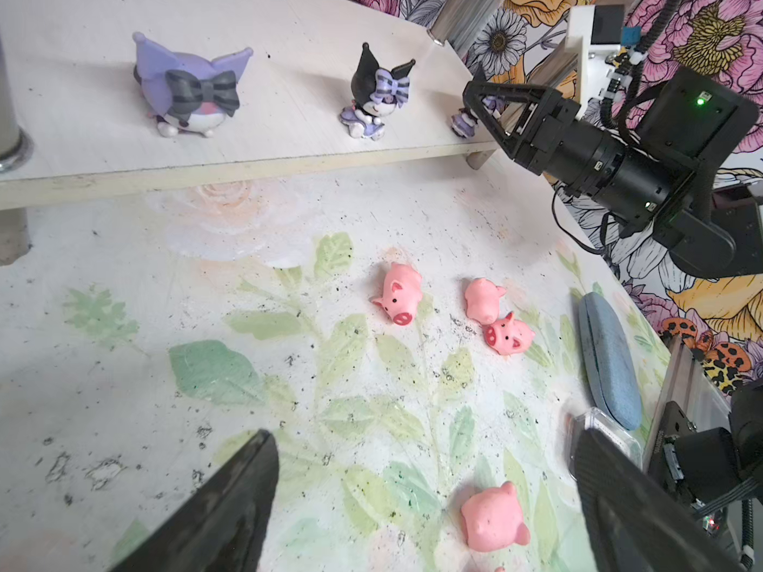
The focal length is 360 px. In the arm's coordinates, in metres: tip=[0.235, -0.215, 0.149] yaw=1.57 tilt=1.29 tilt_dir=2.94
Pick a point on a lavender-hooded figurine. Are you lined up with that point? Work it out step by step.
Lavender-hooded figurine: at (187, 85)
Where the gripper would land if lowered vertically: (262, 532)
Error right in the picture ~ -0.104 m
Error up in the picture ~ 0.129 m
Picture right, in the arm's axes = (cos(yaw), sin(yaw)) = (cos(1.57), sin(1.57)) = (0.001, 1.000)
Picture up, in the arm's axes = (-sin(yaw), cos(yaw)) = (-1.000, 0.001)
Move = error right * picture right + error up * picture up = -0.104 * (0.001, 1.000) + 0.129 * (-1.000, 0.001) = (-0.129, -0.104) m
New position = tip + move = (0.235, -0.215) + (-0.129, -0.104) = (0.106, -0.319) m
Distance to move = sqrt((-0.129)**2 + (-0.104)**2) = 0.166 m
Lined up (within 0.02 m)? 0.166 >= 0.02, so no
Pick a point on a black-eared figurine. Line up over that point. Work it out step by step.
Black-eared figurine: at (378, 91)
Where the gripper would land if lowered vertically: (262, 532)
Error right in the picture ~ -0.021 m, after correcting for the viewing angle (in raw pixels, the point is right of the landing spot)
Error up in the picture ~ 0.215 m
Picture right, in the arm's axes = (cos(yaw), sin(yaw)) = (cos(1.57), sin(1.57)) = (0.001, 1.000)
Picture up, in the arm's axes = (-sin(yaw), cos(yaw)) = (-1.000, 0.001)
Move = error right * picture right + error up * picture up = -0.021 * (0.001, 1.000) + 0.215 * (-1.000, 0.001) = (-0.215, -0.021) m
New position = tip + move = (0.235, -0.215) + (-0.215, -0.021) = (0.020, -0.236) m
Distance to move = sqrt((-0.215)**2 + (-0.021)**2) = 0.216 m
Already lined up (within 0.02 m)? 0.216 >= 0.02, so no
